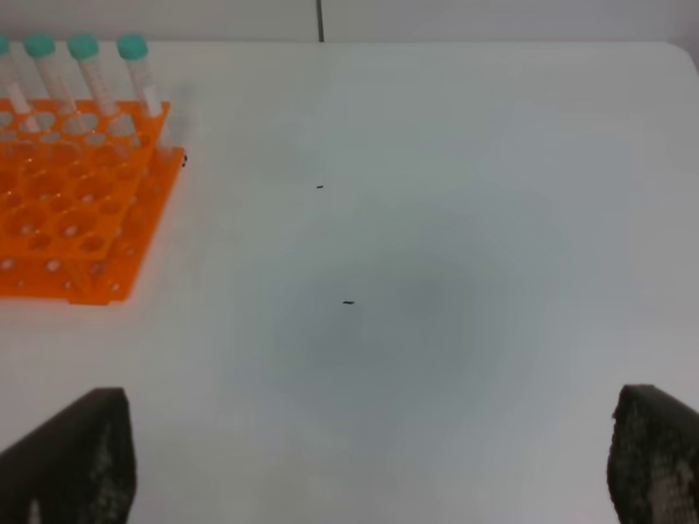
Question: Tell me the gap between the fingertips and the orange test tube rack at pixel column 83, row 197. A rough figure will do.
Answer: My estimate: 42 cm.

